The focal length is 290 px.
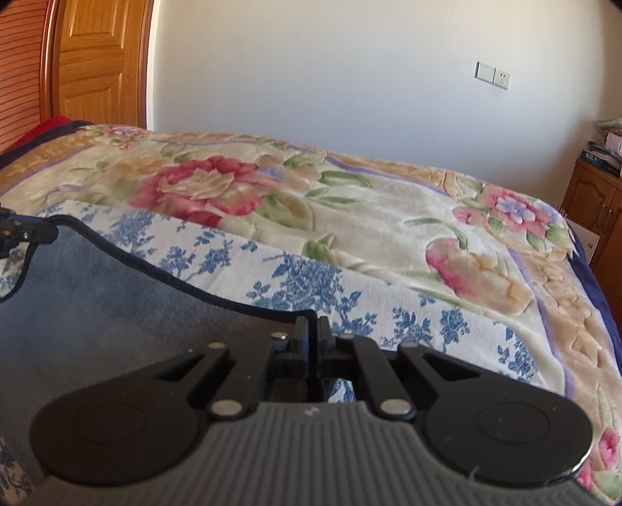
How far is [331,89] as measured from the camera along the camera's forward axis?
119.6cm

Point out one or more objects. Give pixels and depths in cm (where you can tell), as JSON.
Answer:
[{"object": "towel", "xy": [97, 304], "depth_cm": 17.3}, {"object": "wooden door", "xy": [97, 62]}]

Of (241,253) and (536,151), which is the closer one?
(241,253)

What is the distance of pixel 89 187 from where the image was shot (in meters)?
0.410

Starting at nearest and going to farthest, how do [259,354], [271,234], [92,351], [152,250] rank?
[259,354] < [92,351] < [152,250] < [271,234]

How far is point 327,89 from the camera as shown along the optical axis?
1200mm

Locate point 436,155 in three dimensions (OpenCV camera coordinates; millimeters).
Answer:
(586, -466, 1209)

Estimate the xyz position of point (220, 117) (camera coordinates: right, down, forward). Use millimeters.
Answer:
(-509, -764, 1418)

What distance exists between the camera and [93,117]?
1088 millimetres

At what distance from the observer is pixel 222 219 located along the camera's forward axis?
34.1 cm

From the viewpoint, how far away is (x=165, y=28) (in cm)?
116.3

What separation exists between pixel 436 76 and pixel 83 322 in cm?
140.6

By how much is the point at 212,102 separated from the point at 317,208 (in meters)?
1.353

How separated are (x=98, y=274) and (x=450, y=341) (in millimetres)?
291

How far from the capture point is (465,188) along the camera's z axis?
547 mm

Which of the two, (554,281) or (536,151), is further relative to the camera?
(536,151)

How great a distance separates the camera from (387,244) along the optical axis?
14.04 inches

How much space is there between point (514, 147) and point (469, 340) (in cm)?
130.8
